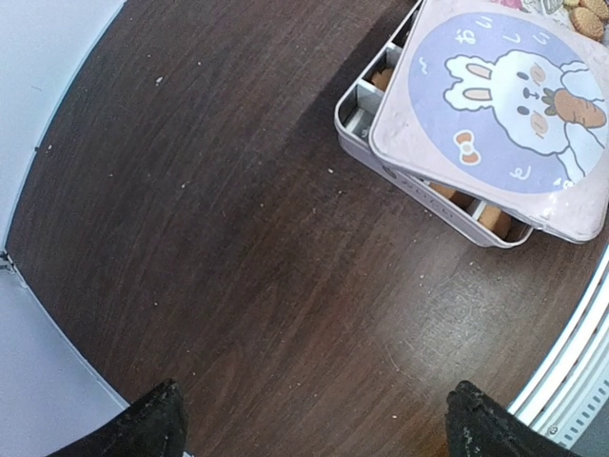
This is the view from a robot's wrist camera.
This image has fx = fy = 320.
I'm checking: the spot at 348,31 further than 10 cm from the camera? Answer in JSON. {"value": true}
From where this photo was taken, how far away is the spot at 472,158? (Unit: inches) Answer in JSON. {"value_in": 7.7}
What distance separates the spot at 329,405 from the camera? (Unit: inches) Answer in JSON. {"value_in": 11.3}
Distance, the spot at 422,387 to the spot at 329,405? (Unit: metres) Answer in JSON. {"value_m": 0.092}
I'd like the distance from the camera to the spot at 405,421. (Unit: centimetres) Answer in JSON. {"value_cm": 27.5}
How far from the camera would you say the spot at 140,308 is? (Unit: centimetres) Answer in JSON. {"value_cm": 31.9}
